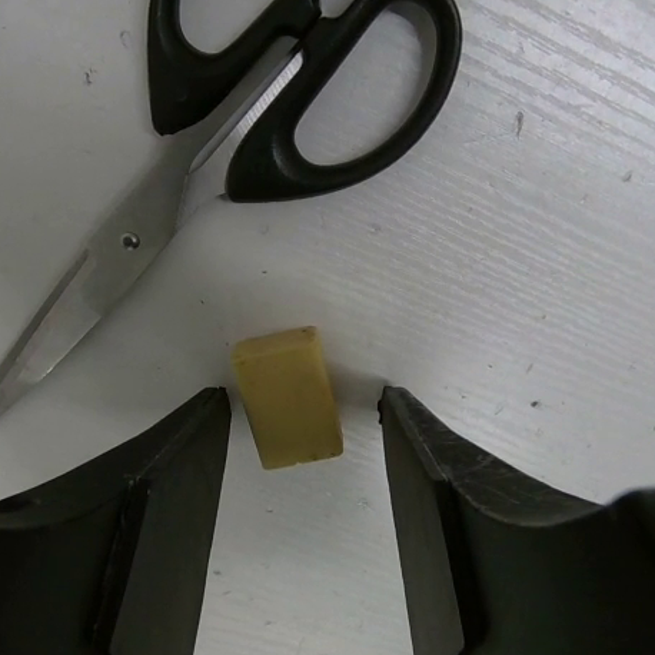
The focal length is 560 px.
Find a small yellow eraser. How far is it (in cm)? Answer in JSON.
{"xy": [283, 399], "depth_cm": 14.1}
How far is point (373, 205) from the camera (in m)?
0.134
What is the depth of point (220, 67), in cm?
11.8
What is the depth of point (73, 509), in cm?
6.9
